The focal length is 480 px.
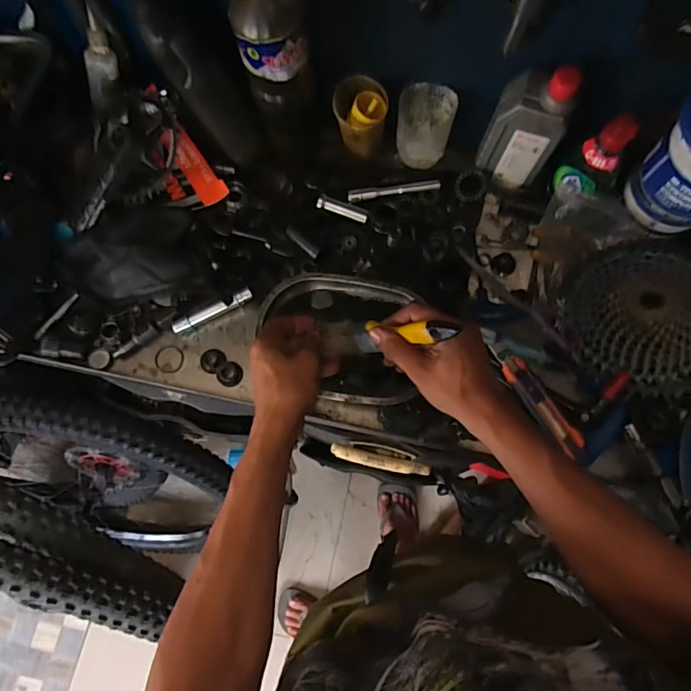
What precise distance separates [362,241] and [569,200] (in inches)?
10.57

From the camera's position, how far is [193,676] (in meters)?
0.336

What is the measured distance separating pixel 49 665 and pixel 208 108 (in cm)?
145.7

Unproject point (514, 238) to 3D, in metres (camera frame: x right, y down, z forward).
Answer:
(0.229, -0.144, 0.647)

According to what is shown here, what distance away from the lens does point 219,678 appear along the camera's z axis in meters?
0.344

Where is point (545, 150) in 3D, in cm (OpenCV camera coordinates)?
(24.0, -23.5, 57.4)

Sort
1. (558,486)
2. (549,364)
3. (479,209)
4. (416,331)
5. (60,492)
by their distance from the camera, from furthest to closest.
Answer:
(60,492) → (479,209) → (549,364) → (416,331) → (558,486)

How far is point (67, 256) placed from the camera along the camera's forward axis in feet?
1.971

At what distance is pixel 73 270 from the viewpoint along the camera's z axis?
23.83 inches

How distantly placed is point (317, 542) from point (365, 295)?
96.8 centimetres

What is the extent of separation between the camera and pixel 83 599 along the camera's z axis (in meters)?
0.717

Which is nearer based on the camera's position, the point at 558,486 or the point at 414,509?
the point at 558,486

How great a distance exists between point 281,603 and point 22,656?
691mm

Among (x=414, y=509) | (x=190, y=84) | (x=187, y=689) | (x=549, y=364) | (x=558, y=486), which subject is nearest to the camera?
(x=187, y=689)

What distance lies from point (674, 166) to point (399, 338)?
0.351 meters

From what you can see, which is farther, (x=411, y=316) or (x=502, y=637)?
(x=411, y=316)

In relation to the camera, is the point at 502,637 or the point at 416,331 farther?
the point at 416,331

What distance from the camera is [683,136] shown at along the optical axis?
19.12 inches

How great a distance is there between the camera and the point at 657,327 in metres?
0.540

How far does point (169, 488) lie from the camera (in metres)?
1.331

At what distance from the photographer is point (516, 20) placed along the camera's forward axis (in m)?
0.477

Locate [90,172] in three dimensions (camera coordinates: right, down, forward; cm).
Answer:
(-33.3, -22.7, 63.1)

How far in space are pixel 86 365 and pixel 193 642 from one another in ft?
1.242
